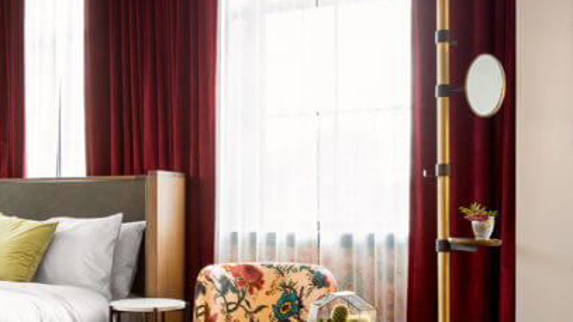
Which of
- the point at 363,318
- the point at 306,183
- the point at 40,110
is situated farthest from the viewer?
the point at 40,110

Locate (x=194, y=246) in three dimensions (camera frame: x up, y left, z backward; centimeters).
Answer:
(-48, 51, -405)

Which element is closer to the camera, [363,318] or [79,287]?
[363,318]

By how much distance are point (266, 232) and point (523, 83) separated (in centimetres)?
145

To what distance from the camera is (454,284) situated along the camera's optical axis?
139 inches

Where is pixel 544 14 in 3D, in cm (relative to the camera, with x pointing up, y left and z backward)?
(59, -104, -321)

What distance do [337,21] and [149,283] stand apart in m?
1.63

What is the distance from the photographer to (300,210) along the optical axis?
3.85 meters

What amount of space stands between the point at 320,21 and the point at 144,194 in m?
1.30

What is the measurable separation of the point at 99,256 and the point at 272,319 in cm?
105

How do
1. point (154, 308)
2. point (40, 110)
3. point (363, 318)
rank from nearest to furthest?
point (363, 318)
point (154, 308)
point (40, 110)

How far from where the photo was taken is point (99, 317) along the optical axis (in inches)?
137

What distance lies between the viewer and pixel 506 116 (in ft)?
11.4

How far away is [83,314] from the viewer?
3.39 m

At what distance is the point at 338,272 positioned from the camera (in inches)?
147

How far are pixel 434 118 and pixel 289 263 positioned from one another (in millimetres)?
961

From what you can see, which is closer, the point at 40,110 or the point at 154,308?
the point at 154,308

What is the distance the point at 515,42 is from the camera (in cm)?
339

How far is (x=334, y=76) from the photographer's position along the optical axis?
3.85 metres

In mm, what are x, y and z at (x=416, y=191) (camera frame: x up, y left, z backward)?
(-155, -607, -3609)

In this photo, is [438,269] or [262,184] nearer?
[438,269]

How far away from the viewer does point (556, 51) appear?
3.17m

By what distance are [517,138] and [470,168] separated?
365mm
